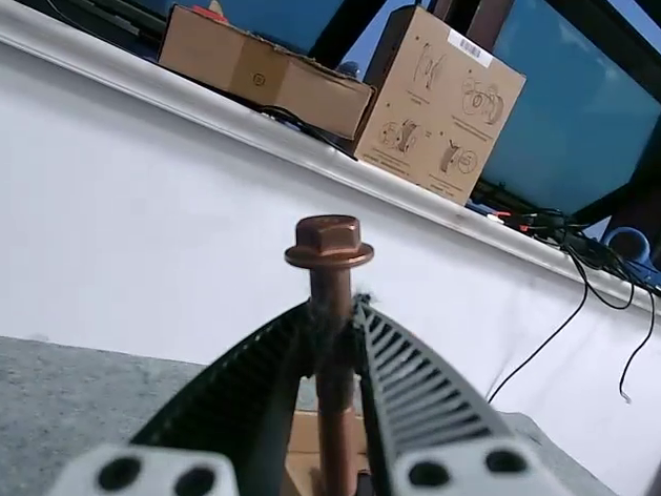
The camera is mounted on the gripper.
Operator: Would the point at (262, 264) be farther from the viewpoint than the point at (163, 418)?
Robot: yes
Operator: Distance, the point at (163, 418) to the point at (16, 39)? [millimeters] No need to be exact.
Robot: Best guess: 384 millimeters.
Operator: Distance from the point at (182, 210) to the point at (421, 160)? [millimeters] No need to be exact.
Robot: I'd say 286 millimeters.
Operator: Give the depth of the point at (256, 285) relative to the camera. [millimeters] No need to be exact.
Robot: It's about 513 millimeters away.
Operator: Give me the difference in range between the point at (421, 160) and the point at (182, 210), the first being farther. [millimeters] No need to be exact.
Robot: That's about 116 millimeters.
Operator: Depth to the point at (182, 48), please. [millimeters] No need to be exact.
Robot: Maybe 394 millimeters.
